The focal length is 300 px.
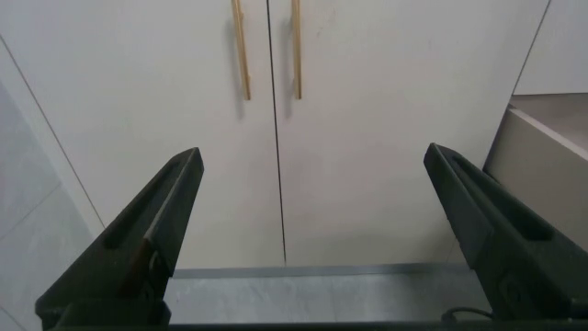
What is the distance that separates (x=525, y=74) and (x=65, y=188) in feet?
2.685

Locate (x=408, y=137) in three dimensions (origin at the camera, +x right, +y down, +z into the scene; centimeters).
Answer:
(19.5, -5.3, 51.6)

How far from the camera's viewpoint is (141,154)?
1.723 feet

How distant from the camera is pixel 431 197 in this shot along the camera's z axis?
597 mm

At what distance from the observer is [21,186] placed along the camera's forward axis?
0.481 metres

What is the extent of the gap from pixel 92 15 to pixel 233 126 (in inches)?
9.48

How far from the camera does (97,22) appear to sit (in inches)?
15.95

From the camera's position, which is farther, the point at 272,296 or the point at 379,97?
the point at 272,296

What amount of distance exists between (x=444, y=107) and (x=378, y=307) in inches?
20.45

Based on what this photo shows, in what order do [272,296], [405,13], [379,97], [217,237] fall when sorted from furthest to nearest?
[272,296] > [217,237] > [379,97] > [405,13]

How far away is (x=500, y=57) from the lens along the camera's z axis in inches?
17.39

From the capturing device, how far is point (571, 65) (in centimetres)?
45.2

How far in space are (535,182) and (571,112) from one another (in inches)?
6.05

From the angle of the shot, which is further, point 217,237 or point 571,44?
point 217,237

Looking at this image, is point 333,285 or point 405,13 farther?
point 333,285

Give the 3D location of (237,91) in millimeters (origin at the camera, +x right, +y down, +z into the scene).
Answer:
(-88, -118, 463)

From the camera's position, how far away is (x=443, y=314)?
0.721 metres

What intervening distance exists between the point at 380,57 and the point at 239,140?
0.258m

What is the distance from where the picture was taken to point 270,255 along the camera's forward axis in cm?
68.6

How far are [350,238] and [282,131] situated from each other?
30.0 centimetres

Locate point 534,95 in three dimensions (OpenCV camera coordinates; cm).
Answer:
(39.1, -12.0, 48.7)

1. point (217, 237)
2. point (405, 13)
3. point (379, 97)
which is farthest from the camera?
point (217, 237)

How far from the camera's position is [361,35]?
0.420 m
